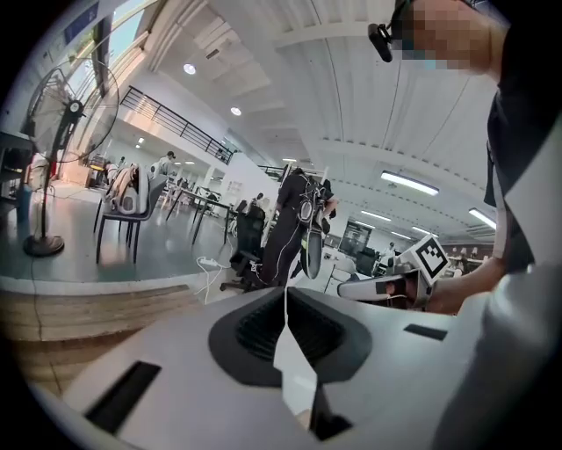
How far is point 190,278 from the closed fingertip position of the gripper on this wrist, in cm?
142.5

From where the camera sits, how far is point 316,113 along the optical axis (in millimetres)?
1749

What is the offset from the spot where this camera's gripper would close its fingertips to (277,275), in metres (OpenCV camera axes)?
(-0.062, 0.442, 1.063)

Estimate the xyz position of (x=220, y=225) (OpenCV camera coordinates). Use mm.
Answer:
(-1957, 108, 3900)

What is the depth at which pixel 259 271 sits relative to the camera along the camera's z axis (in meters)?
1.339

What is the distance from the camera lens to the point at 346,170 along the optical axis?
9.995 feet

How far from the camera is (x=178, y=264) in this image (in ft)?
3.745

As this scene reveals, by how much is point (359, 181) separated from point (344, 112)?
87.10 inches

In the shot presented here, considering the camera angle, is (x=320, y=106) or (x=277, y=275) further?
(x=320, y=106)

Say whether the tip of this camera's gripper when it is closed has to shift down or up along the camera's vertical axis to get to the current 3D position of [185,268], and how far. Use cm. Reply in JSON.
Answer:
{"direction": "down", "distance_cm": 42.3}

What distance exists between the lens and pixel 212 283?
133.7 centimetres

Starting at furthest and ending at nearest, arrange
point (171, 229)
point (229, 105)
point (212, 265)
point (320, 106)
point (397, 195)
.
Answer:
point (229, 105) > point (397, 195) > point (171, 229) > point (320, 106) > point (212, 265)

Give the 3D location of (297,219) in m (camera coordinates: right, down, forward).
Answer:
(0.117, -0.023, 1.144)

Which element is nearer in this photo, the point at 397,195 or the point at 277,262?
the point at 277,262

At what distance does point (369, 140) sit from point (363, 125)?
13.66 inches

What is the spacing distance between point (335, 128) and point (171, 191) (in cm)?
413.0

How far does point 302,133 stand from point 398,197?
3234 mm

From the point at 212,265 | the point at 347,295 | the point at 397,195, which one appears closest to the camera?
the point at 347,295

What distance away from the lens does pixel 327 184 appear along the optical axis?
1.727 metres

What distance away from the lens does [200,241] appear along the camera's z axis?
2002 millimetres

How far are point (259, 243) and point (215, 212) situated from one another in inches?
180.11

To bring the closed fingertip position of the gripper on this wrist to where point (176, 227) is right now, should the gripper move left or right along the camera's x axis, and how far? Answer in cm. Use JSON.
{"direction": "left", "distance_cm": 201.4}

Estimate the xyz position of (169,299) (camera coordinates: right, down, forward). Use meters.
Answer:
(-0.908, 0.614, 0.766)

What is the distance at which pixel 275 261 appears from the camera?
3.782 feet

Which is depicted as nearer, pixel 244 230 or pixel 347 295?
pixel 347 295

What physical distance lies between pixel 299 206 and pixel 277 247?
41.0 centimetres

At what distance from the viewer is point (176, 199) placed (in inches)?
88.31
